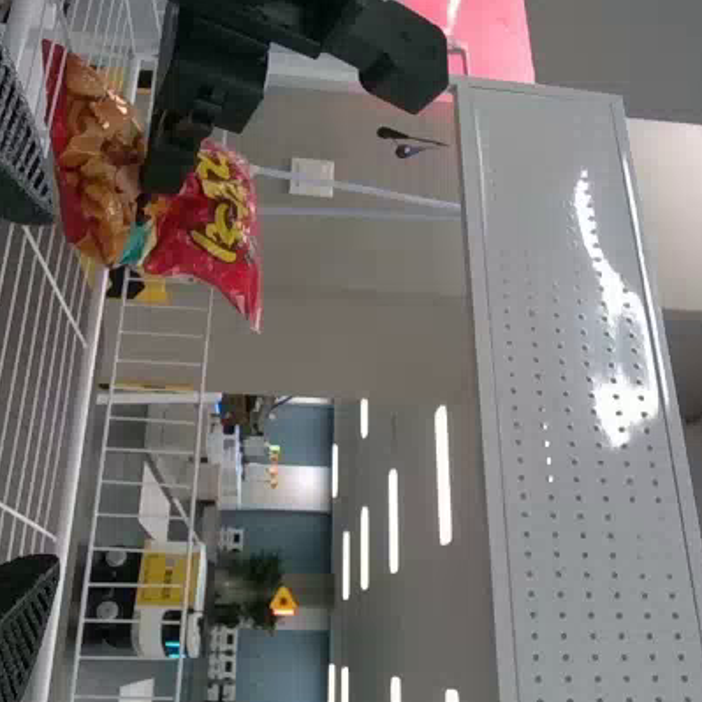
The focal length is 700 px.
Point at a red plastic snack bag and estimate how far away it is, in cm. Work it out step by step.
Position in the image: (204, 224)
Edge pixels: (155, 235), (257, 235)
Size in the image = 257 - 155 = 102 px
Actual size: about 8.2 cm
Depth = focal length * actual size / size in the image = 700 * 8.2 / 102 = 56.3 cm
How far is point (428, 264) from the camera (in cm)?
184.8
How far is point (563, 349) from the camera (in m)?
0.649
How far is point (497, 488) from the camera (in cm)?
59.0
